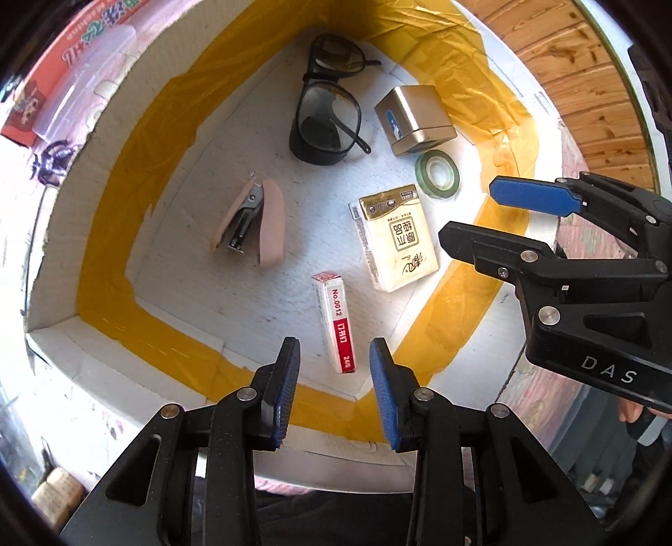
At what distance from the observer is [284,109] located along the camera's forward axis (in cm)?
17.7

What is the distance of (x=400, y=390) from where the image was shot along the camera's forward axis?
81 mm

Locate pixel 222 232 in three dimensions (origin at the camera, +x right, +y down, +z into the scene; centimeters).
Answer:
(-7.0, -2.9, 15.4)

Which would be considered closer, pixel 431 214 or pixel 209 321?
pixel 209 321

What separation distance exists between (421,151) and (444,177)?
33 mm

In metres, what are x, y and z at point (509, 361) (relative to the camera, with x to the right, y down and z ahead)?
(0.098, 0.046, 0.114)

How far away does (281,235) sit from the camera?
17.1cm

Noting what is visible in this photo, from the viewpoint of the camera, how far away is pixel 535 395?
0.334 meters

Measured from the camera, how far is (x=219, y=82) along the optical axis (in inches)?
4.72

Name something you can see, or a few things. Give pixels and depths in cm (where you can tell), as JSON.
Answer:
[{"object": "green tape roll", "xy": [437, 173], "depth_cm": 21.5}, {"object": "gold tin", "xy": [414, 120], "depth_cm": 16.3}, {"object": "wood-panel wall", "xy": [567, 76]}, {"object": "clear plastic case", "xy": [84, 84]}, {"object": "red washing-machine carton", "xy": [72, 63]}, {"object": "white foam box", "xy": [59, 235]}]

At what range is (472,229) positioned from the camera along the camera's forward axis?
0.095 metres

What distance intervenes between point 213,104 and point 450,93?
0.683 ft

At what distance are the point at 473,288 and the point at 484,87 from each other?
179 millimetres

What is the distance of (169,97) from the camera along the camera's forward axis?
3.46 inches

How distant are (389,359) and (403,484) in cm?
8.3

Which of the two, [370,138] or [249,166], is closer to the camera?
[249,166]

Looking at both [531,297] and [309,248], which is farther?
[309,248]

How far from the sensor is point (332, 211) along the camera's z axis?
0.652 ft
